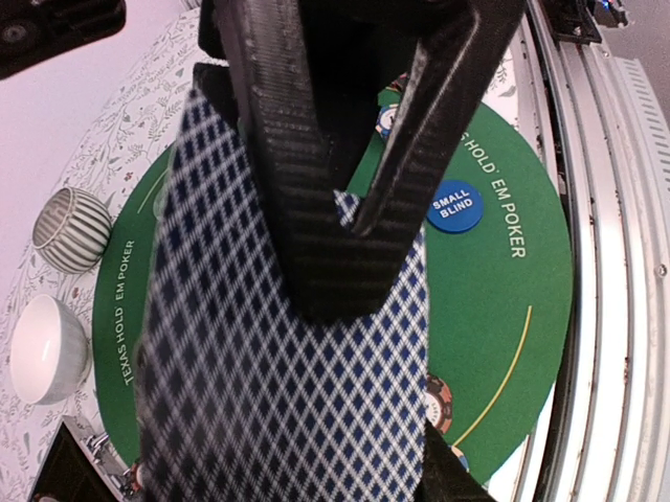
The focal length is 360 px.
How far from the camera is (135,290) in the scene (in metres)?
0.333

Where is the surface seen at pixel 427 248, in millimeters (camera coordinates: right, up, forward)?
(73, -2, 266)

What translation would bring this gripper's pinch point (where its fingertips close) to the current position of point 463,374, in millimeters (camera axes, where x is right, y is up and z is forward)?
(88, -36, 126)

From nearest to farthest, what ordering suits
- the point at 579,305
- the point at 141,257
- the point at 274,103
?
the point at 274,103, the point at 579,305, the point at 141,257

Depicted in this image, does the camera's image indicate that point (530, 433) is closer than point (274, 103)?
No

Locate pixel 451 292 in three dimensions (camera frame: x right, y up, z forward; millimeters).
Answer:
(86, -34, 246)

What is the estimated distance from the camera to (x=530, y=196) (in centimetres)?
25.8

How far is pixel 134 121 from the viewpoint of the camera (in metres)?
0.491

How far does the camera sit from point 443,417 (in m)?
0.188

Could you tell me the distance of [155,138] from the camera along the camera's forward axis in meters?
0.445

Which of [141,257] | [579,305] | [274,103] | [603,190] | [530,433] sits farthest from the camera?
[141,257]

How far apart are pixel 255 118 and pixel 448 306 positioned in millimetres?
220

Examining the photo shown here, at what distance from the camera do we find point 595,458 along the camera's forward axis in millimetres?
166

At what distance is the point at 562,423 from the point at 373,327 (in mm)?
225

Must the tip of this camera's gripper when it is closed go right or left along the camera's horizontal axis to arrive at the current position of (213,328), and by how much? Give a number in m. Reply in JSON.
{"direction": "left", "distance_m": 0.018}

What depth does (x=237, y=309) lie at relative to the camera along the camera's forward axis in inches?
2.08

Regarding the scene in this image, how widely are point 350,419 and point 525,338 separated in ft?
0.681

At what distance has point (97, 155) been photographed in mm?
487

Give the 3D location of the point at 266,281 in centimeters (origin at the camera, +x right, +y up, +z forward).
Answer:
(-1.1, -0.6, 5.7)

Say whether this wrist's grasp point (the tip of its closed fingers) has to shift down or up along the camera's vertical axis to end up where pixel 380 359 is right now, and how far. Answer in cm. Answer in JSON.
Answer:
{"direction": "up", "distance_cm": 3.0}

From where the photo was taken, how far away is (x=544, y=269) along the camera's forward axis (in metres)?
0.232

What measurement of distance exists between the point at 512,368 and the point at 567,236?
0.366 feet

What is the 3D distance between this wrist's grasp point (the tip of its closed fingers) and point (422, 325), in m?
0.046

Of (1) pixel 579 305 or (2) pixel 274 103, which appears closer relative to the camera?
(2) pixel 274 103

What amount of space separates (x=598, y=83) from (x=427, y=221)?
0.869 ft

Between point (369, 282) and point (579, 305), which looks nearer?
point (369, 282)

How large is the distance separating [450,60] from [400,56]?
28 mm
